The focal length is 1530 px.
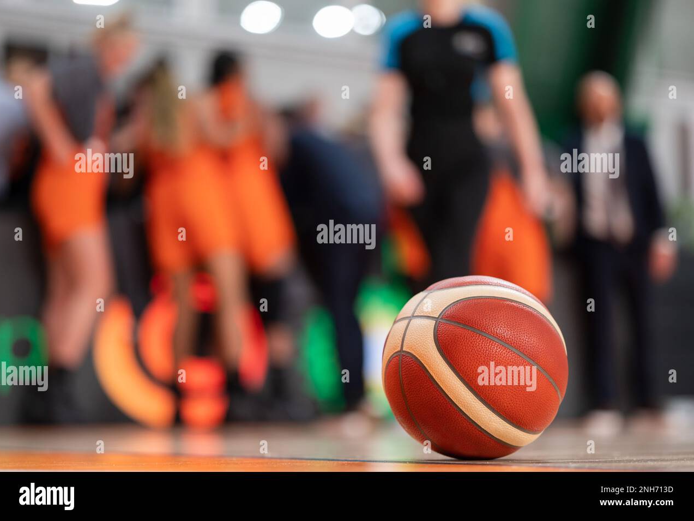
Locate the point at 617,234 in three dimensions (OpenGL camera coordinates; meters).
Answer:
(1.64, 0.16, -9.25)

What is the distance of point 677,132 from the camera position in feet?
60.5

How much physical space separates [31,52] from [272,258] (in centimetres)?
408

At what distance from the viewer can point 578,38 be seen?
15.9 meters

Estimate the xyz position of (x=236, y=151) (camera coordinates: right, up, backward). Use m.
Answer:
(-0.68, 0.67, -9.46)

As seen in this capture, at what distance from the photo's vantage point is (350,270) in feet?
27.3

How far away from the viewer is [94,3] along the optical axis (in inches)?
544

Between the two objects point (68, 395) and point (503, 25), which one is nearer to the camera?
point (503, 25)

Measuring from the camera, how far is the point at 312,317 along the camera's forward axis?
10.2 meters

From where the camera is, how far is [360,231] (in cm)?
878

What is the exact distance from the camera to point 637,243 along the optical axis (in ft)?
30.6

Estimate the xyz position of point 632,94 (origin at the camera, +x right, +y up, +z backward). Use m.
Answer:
(3.01, 1.74, -16.08)

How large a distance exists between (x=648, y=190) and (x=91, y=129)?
341 centimetres

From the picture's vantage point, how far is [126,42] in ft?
27.9

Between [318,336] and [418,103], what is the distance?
3.63 m

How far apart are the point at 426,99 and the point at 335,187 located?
2304 millimetres

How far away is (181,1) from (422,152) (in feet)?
27.6

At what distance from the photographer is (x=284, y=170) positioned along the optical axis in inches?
386

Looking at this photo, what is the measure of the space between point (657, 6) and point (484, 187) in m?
9.24

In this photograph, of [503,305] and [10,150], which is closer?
[503,305]

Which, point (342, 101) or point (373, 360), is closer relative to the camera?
point (373, 360)
